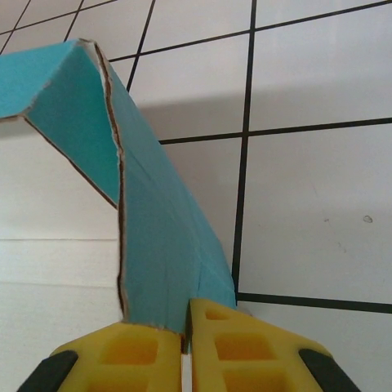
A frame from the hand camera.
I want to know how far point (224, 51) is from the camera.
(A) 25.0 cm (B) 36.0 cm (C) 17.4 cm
A

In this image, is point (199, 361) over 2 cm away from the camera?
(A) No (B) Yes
B

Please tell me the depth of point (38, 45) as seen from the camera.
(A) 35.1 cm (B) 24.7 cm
A

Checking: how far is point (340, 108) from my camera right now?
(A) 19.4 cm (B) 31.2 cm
A

